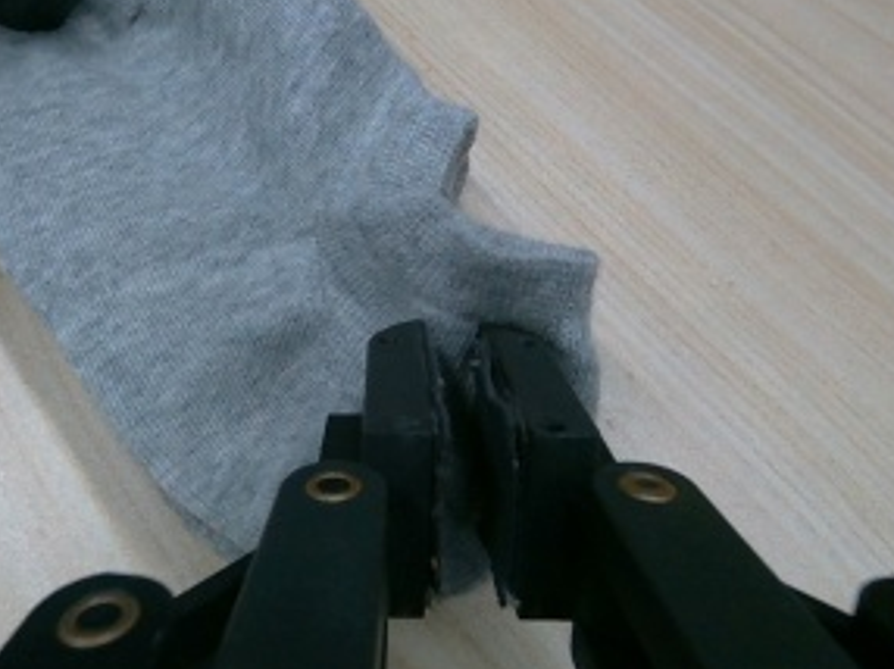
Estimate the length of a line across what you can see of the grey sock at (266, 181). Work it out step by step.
True size: about 7.3 cm
Endpoints: (54, 328), (417, 78)
Size in pixels = sqrt((417 - 54)^2 + (328 - 78)^2) = 441 px
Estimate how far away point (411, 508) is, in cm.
7.4
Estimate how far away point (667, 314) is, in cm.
13.3
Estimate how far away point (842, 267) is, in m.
0.140
